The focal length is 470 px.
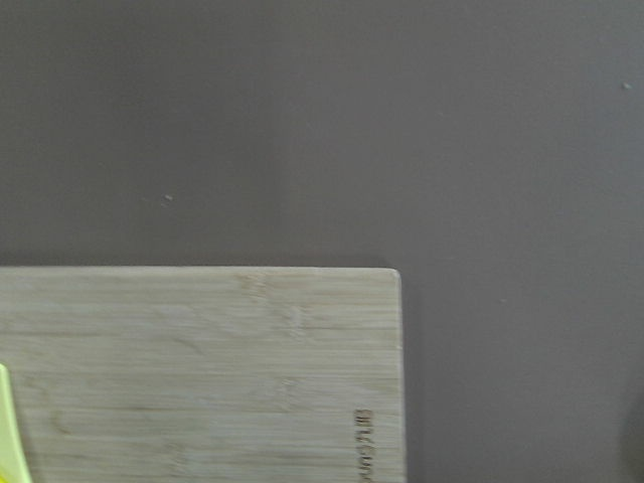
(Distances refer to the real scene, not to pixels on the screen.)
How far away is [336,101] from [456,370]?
0.579 ft

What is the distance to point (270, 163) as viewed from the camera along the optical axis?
278 millimetres

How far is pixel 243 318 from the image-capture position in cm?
26.4

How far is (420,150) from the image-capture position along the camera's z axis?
10.71 inches

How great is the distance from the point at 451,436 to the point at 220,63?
26.4 centimetres

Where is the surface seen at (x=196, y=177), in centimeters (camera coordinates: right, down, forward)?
(-7.5, -4.0, 27.8)

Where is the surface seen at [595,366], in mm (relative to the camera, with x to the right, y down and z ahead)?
(163, 73, 279)

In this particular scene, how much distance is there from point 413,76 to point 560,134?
9.0 cm

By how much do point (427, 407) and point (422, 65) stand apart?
0.668 ft

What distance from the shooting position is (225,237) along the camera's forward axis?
28.3 cm

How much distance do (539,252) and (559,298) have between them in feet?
0.100

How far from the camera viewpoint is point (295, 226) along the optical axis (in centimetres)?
28.1

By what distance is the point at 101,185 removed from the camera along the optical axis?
27.9 cm

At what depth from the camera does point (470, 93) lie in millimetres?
268

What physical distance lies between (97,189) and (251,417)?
0.162 meters

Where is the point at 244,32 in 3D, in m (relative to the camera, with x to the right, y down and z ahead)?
(-0.046, -0.123, 0.272)

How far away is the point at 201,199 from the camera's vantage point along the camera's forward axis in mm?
280

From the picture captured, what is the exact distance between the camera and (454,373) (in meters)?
0.284
